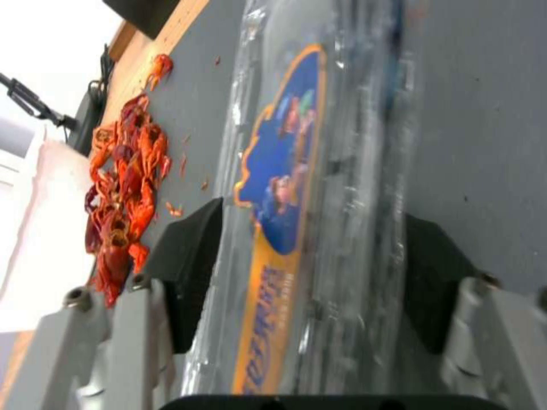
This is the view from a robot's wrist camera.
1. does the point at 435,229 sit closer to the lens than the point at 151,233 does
yes
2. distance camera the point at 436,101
121 mm
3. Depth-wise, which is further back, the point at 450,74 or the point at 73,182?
the point at 73,182
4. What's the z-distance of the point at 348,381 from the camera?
117 mm
